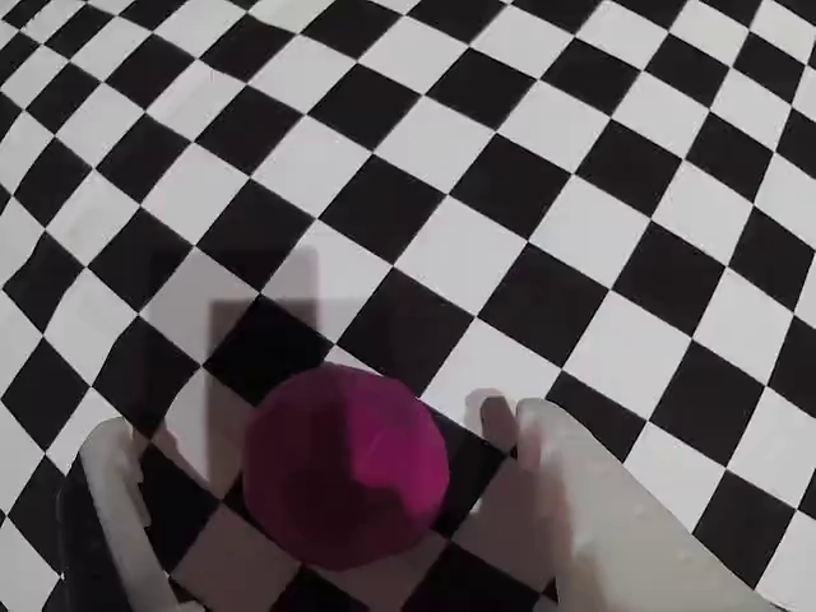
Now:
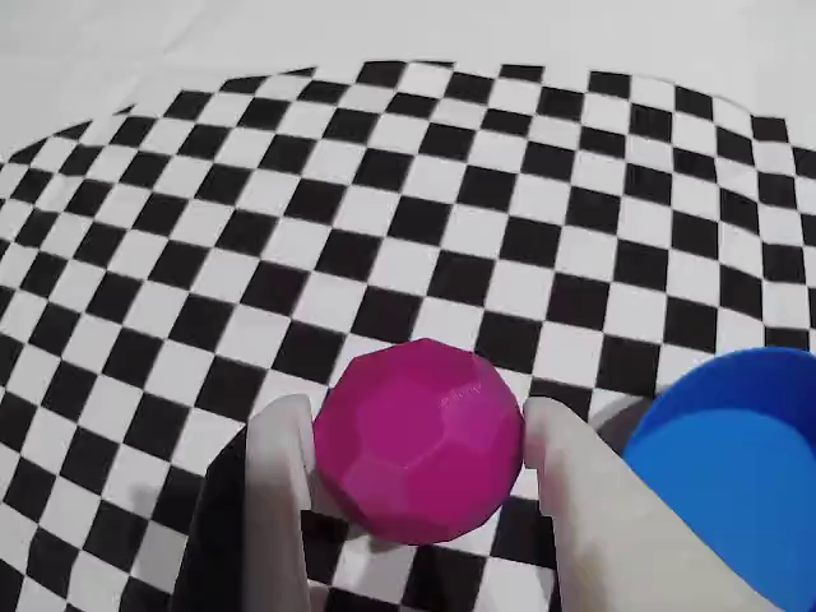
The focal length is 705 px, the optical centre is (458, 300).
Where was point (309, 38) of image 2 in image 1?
out of view
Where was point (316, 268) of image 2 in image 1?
[781, 150]
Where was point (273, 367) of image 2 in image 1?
[731, 265]
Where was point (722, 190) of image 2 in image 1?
out of view
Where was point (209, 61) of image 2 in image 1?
out of view
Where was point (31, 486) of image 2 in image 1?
[270, 349]
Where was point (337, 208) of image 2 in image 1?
[797, 85]
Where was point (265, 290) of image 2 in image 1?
[720, 153]
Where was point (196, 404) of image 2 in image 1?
[616, 286]
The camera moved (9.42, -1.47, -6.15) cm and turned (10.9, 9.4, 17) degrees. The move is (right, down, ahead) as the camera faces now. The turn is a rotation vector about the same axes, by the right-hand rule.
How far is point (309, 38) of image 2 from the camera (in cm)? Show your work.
Match in image 1: out of view, so can't triangulate
Depth by eye: about 31.1 cm
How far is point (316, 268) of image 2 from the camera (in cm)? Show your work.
Match in image 1: (781, 150)
Lens distortion: too large to triangulate
Depth by eye: about 23.7 cm
